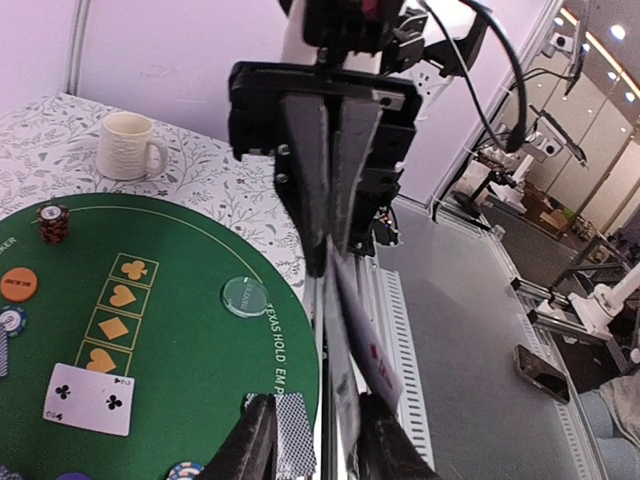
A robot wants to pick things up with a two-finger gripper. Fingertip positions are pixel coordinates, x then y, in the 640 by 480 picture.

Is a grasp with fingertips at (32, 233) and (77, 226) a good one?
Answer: Yes

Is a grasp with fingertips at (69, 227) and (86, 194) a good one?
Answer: No

